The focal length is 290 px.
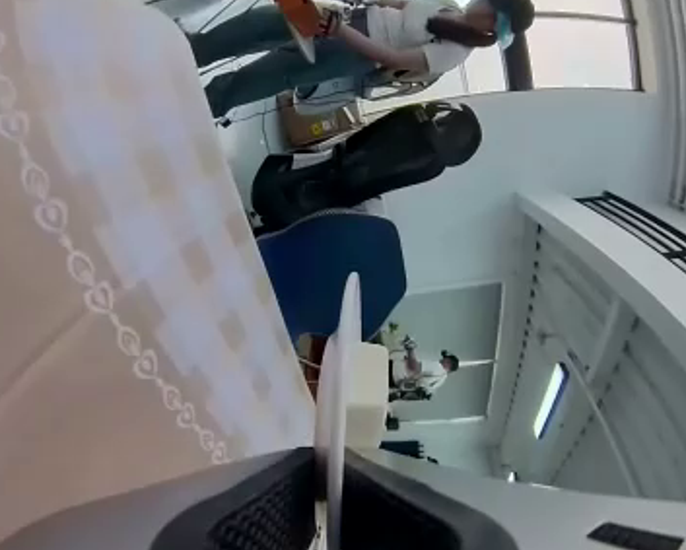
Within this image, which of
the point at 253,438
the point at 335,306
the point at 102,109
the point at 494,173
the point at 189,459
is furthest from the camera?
the point at 494,173

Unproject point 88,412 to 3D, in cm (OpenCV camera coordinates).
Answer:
(-12.1, 6.4, 10.1)

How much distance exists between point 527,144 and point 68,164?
389.0 cm

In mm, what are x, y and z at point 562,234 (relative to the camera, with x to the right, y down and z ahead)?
(1958, -393, 2323)

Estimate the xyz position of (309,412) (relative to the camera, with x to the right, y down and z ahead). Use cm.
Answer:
(-4.4, 19.1, 37.5)

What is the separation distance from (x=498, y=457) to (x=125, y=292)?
20.975ft

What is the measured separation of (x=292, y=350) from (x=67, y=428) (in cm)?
27.4

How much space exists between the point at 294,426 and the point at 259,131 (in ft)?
6.854

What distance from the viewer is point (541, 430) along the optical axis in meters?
2.641

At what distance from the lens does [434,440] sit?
5.181 m

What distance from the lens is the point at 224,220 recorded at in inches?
9.85

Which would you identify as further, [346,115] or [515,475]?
[515,475]

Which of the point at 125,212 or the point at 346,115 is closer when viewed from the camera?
the point at 125,212

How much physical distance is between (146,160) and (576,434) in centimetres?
369.4

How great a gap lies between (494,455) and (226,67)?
6621mm

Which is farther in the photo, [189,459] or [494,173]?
[494,173]

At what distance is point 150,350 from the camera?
14.8cm

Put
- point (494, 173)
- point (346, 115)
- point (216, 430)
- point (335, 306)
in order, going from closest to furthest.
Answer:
1. point (216, 430)
2. point (335, 306)
3. point (346, 115)
4. point (494, 173)

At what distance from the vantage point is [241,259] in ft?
0.886

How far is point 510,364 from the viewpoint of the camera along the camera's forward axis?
13.883 ft

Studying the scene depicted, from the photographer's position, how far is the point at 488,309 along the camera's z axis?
3.936m

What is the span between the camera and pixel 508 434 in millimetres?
4468

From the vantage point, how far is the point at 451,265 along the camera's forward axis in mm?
3695
